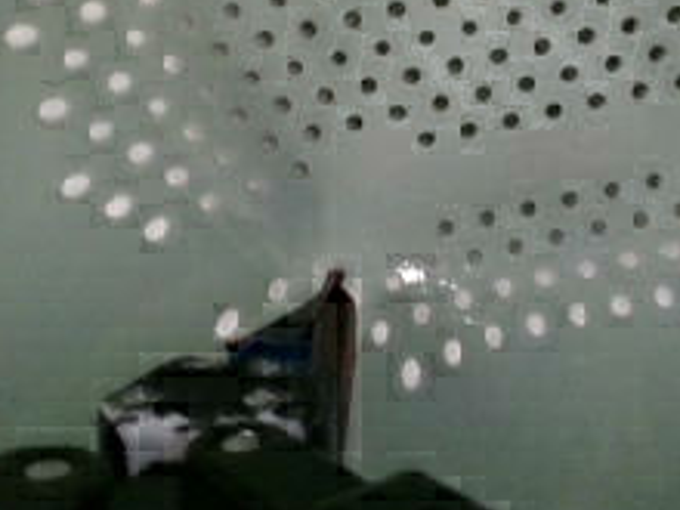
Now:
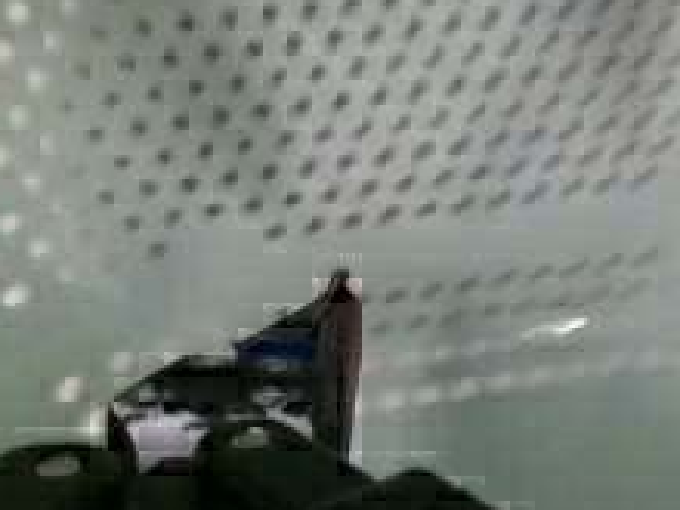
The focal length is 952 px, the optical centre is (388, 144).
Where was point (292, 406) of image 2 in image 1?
on the gripper
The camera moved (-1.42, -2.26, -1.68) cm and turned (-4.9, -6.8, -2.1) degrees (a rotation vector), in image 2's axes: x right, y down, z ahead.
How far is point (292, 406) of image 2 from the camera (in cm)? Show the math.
Match in image 1: it moves with the camera, so can't triangulate
Estimated depth ≈ 11.3 cm
